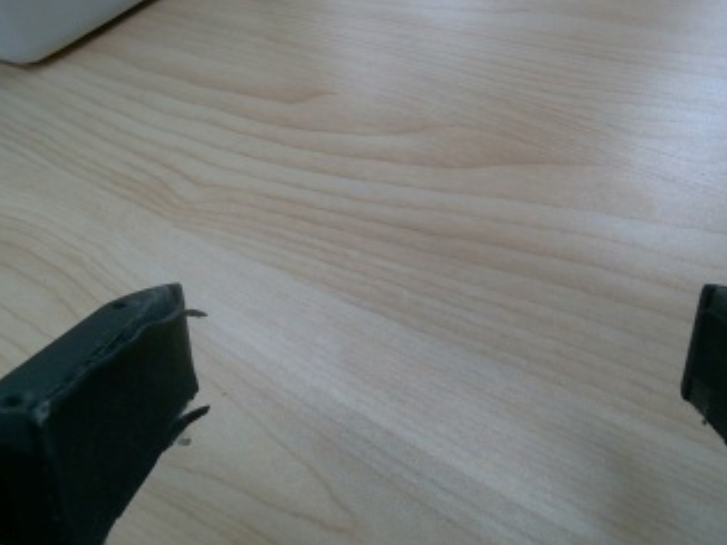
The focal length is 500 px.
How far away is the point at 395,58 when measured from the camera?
0.717ft

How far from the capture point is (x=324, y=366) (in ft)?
0.429

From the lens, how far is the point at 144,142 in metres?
0.201

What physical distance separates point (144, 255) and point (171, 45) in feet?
0.451

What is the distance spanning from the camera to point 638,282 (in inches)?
5.28

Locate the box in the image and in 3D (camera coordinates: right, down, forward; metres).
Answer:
[17,24], at (-0.151, -0.109, 0.229)

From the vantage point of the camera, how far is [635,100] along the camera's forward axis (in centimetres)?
18.3

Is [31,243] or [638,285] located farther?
[31,243]

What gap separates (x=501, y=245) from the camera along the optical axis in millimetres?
148

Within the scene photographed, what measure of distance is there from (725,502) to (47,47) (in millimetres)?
306

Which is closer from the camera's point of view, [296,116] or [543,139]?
[543,139]

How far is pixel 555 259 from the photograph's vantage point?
0.142 m

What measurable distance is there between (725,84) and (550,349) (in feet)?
0.469

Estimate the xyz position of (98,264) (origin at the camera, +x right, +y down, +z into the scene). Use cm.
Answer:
(-8.3, -0.3, 16.3)

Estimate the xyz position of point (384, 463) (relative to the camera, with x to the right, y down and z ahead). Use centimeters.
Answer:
(0.5, 4.3, 11.4)

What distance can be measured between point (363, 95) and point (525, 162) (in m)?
0.074

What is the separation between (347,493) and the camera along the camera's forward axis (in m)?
0.111

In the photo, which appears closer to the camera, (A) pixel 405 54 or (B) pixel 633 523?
(B) pixel 633 523
